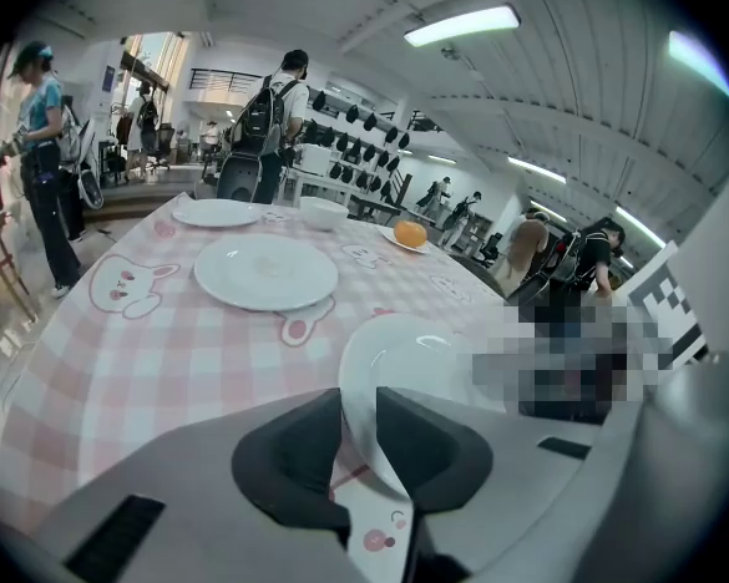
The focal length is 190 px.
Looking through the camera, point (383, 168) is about 2.90 m away.
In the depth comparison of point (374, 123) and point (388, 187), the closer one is point (374, 123).
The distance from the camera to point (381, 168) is 2.90 m.
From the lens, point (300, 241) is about 0.29 m away.
